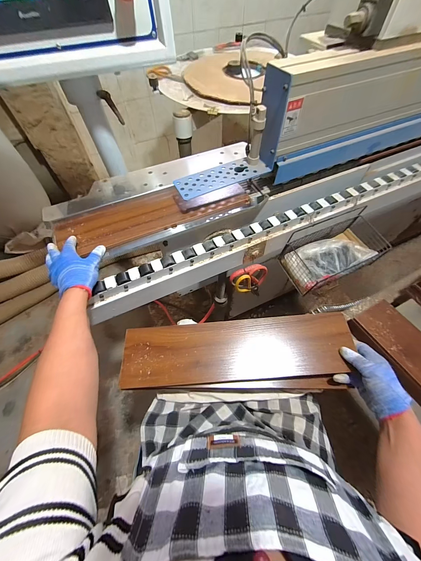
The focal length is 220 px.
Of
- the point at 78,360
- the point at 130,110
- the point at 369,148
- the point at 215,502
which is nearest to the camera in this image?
the point at 215,502

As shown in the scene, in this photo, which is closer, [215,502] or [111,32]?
[215,502]

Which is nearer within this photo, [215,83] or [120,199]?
[120,199]

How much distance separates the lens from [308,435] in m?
0.442

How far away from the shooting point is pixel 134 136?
201.3 centimetres

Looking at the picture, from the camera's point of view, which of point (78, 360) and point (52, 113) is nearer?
point (78, 360)

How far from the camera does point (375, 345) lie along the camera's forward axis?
558 mm

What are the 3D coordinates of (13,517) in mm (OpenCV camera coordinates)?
(-170, 204, 192)

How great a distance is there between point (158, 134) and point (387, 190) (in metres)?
1.967

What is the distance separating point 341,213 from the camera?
1.991ft

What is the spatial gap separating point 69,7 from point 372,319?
0.908 metres

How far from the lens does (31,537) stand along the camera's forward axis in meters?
0.182

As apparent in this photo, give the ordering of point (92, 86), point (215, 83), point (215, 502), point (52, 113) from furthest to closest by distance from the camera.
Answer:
point (52, 113), point (215, 83), point (92, 86), point (215, 502)

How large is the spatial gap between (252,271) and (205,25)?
208.1 cm

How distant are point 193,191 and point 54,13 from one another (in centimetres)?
37.4

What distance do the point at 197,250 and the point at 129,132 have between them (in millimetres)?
2039

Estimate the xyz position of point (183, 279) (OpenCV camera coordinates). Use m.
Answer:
(-0.068, -0.001, 0.564)

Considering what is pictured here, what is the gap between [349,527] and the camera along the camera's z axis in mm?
210

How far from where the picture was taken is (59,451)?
25.8cm

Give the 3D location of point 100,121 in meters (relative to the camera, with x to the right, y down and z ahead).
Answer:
(-0.285, -0.412, 0.577)

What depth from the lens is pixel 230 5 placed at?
153.9cm

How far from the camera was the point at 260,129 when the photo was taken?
48.7 centimetres

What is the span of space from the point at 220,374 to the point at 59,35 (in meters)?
0.709
